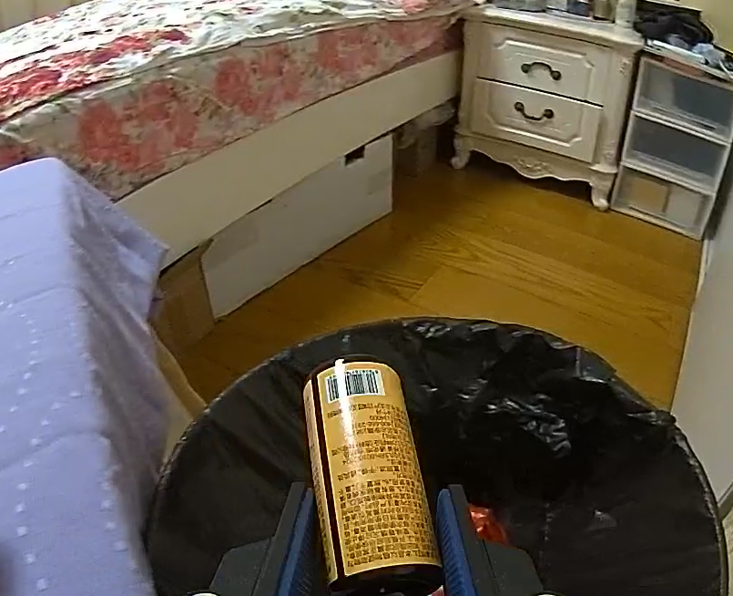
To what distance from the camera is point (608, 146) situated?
1525 millimetres

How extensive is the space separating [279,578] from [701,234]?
1.786 m

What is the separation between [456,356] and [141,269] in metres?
0.262

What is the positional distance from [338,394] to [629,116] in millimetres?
1674

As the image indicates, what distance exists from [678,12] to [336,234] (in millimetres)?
1227

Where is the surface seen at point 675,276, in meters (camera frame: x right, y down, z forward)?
(0.834, -0.077, 1.364)

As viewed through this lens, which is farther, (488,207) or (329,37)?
(488,207)

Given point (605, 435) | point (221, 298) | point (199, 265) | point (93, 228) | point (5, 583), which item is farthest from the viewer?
point (221, 298)

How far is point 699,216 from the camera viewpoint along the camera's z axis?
1.494 m

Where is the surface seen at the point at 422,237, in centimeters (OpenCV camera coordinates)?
(14.6, -16.2, 148.5)

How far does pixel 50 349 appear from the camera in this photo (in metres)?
0.208

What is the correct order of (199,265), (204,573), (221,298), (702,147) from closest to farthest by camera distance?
(204,573)
(199,265)
(221,298)
(702,147)

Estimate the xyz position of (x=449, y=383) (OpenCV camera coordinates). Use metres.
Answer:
(0.050, 0.051, 0.331)

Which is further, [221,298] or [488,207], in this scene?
[488,207]

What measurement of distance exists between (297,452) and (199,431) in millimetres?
55

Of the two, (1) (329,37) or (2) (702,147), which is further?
(2) (702,147)

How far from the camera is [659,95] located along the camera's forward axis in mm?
1408

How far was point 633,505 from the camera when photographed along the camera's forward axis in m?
0.263

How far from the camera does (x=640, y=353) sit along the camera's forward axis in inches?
44.31

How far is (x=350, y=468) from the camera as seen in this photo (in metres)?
0.108

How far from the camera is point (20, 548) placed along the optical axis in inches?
5.35

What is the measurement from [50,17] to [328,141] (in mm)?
1401

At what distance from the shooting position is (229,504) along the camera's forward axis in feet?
0.845
